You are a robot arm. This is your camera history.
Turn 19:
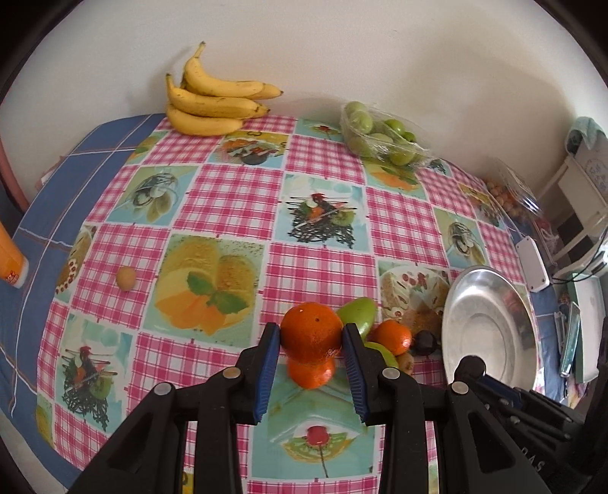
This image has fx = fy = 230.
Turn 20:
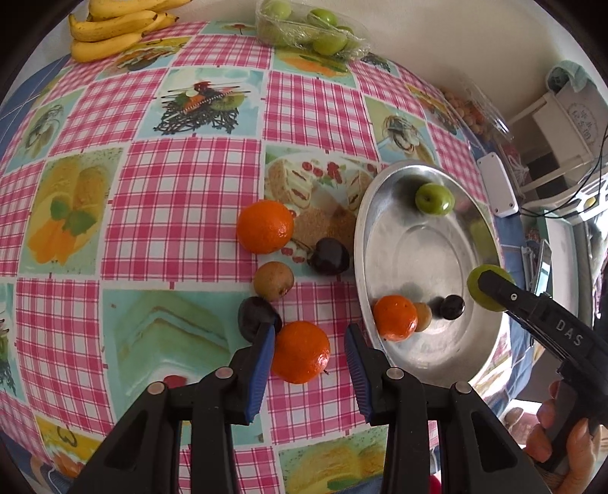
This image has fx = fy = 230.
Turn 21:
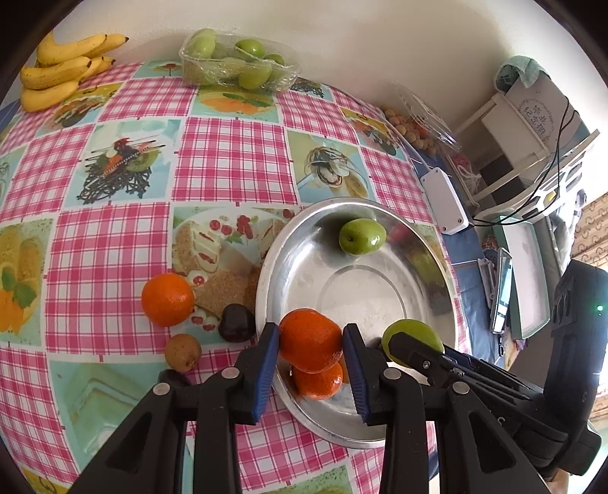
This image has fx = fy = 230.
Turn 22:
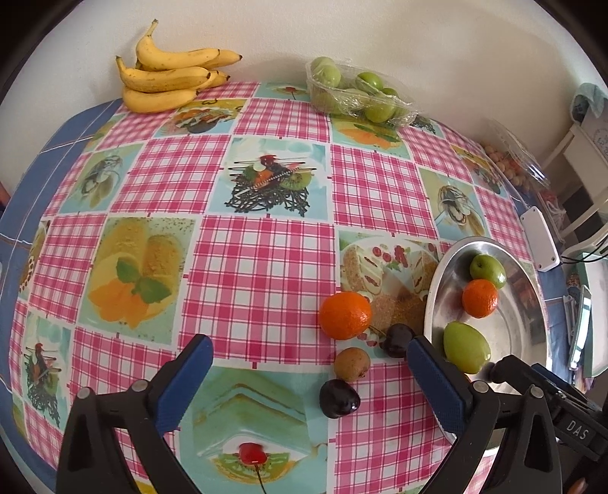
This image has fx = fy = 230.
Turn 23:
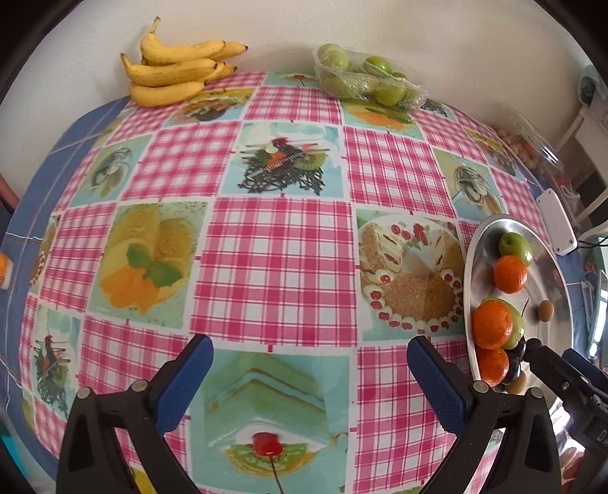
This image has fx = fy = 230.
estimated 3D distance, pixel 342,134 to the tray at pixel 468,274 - 0.207 m
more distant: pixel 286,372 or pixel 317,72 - pixel 317,72
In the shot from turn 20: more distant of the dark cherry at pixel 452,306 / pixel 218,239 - the dark cherry at pixel 452,306
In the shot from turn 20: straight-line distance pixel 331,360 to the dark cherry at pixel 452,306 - 0.133 m
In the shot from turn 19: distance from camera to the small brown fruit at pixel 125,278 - 0.189 m
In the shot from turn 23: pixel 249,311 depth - 0.163 m
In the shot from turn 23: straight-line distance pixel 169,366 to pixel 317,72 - 0.403 m
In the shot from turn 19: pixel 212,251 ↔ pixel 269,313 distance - 0.095 m
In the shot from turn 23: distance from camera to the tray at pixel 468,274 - 0.154 m
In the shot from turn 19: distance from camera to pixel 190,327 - 0.200 m
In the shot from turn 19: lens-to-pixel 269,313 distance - 0.223 m
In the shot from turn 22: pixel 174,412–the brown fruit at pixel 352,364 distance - 0.116 m
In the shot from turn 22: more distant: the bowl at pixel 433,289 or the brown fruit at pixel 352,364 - the bowl
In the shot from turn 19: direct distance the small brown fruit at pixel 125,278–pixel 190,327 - 0.090 m
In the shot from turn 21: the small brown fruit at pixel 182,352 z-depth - 0.125 m
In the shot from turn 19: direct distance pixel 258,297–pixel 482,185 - 0.601 m
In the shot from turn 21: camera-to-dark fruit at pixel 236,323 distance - 0.151 m
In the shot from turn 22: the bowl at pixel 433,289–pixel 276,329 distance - 0.130 m
